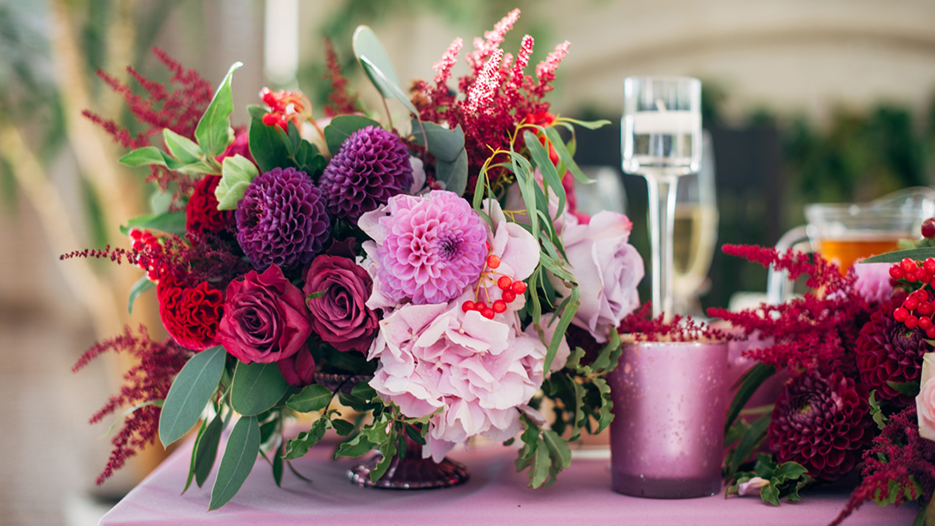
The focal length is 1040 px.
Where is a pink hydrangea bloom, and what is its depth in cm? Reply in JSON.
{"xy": [455, 371], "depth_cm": 69.8}
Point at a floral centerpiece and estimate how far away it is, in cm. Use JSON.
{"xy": [368, 271], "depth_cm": 71.3}
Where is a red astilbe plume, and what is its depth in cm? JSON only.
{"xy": [487, 95], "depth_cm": 72.4}
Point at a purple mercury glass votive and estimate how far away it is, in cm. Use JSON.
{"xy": [669, 418], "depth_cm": 75.1}
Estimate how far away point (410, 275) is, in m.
0.69
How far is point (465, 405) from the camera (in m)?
0.70
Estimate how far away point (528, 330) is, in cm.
73.5
